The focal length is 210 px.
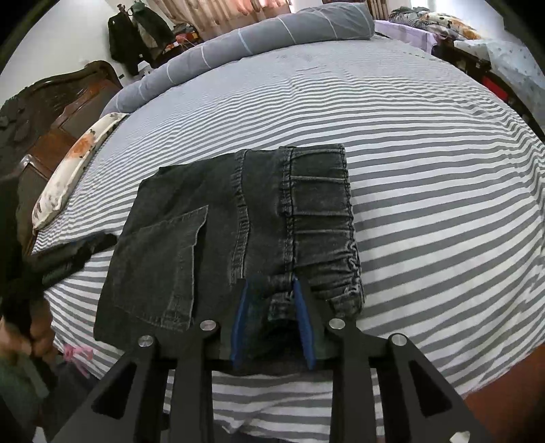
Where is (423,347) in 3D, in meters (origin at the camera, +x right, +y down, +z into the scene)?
(0.113, 0.086, 0.106)

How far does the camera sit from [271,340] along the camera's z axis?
0.410 feet

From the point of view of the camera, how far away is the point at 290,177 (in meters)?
0.158

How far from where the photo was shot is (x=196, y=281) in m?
0.164

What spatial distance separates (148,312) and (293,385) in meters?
0.144

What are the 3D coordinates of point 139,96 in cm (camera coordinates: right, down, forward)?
(-67.6, -69.3, 75.9)

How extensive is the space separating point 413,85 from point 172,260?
0.524 metres

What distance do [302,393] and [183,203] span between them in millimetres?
217

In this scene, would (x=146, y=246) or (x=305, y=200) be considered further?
(x=146, y=246)

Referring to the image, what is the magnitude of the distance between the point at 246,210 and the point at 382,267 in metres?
0.120

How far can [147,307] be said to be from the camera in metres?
0.165

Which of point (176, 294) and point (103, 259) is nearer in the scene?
point (176, 294)

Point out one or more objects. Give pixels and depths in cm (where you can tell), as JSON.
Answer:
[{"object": "floral pillow", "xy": [71, 163]}, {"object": "striped bed sheet", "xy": [425, 170], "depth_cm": 17.7}, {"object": "wooden headboard", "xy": [51, 112]}, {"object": "rolled grey duvet", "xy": [259, 37]}]

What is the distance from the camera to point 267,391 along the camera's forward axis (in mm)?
132

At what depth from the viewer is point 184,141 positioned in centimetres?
34.4

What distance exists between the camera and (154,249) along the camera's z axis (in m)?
0.197

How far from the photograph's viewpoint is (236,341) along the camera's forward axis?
0.073 metres

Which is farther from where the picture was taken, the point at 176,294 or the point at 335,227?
the point at 176,294
